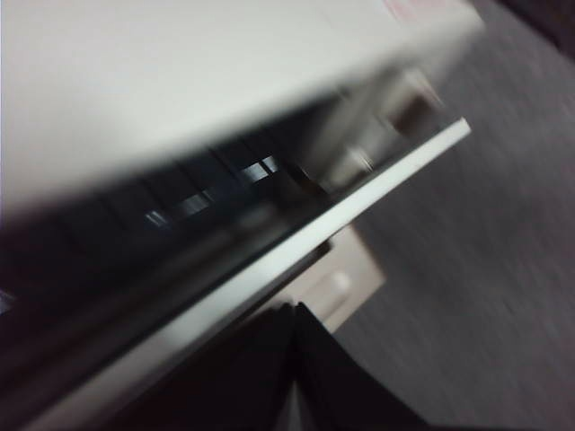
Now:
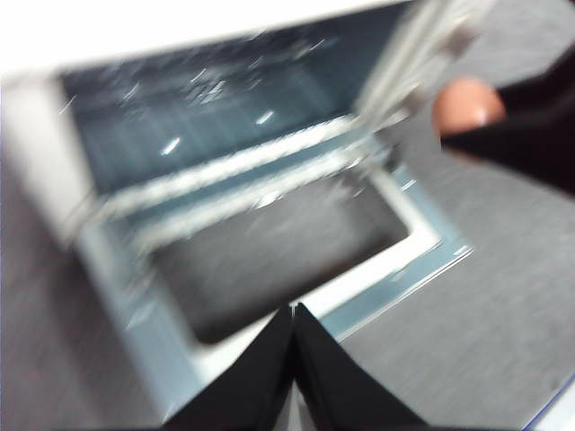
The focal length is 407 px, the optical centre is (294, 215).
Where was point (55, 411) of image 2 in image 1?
out of view
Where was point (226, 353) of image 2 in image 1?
out of view
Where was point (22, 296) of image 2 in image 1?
out of view
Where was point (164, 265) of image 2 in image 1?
out of view
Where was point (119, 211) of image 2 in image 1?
out of view
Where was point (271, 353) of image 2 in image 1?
on the gripper
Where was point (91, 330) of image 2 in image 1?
out of view
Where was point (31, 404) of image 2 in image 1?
out of view
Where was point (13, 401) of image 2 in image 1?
out of view
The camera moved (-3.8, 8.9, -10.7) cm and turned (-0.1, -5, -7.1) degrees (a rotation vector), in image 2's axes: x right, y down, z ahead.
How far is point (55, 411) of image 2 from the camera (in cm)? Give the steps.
In image 1: out of view, so can't triangulate
Estimated depth ≈ 27.8 cm
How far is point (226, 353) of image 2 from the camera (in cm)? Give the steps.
In image 1: out of view, so can't triangulate
Estimated depth ≈ 28.9 cm
